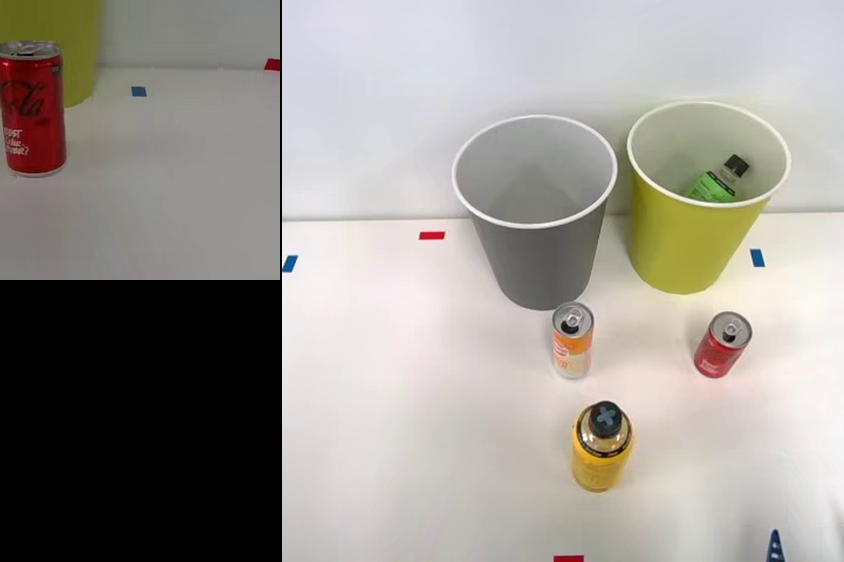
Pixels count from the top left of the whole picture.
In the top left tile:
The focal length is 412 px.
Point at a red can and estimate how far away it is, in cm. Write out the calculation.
Pixel: (30, 108)
Edge pixels: (26, 41), (34, 174)
Size in pixels = √((34 − 26)² + (174 − 41)²) = 133 px
Real size ≈ 10.9 cm
Depth = focal length × real size / size in pixels = 412 × 10.9 / 133 = 33.8 cm
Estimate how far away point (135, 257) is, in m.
0.276
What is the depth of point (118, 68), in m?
0.627
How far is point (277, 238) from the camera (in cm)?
30.0
